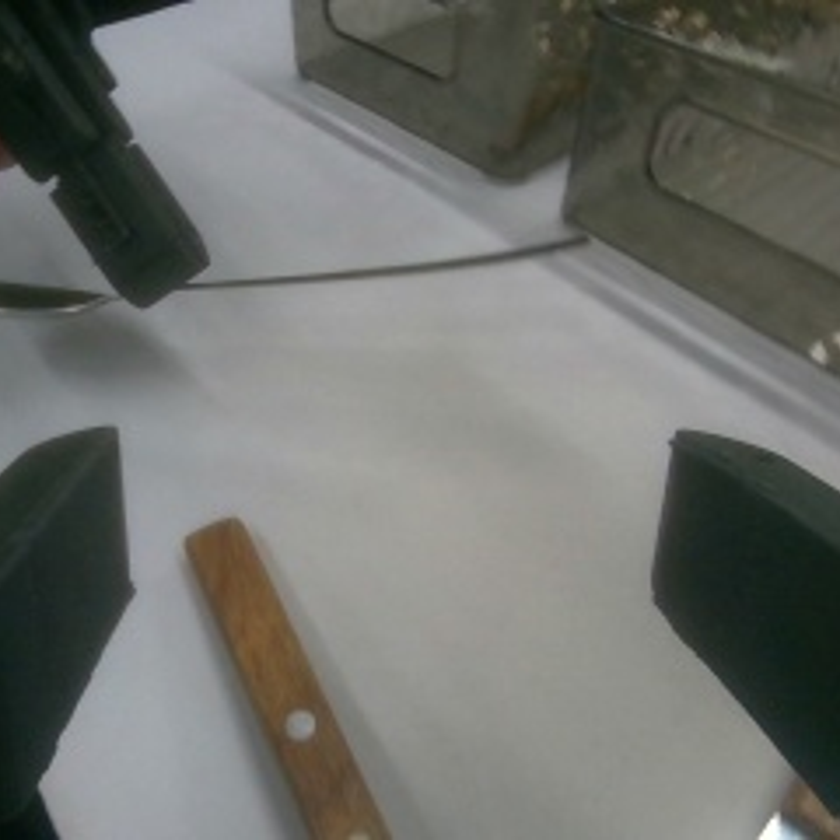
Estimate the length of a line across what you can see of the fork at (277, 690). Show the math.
True size ≈ 1.5 cm
Edges: (248, 704), (312, 675)
Apparent size = √((312 - 248)² + (704 - 675)²) = 70 px
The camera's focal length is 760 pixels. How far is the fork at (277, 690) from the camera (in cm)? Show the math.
Depth = focal length × true size / apparent size = 760 × 1.5 / 70 = 16.3 cm
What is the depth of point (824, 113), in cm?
19.5
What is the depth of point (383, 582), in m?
0.192
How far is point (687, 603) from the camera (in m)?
0.095
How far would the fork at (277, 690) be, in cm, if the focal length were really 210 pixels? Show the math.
Depth = focal length × true size / apparent size = 210 × 1.5 / 70 = 4.5 cm
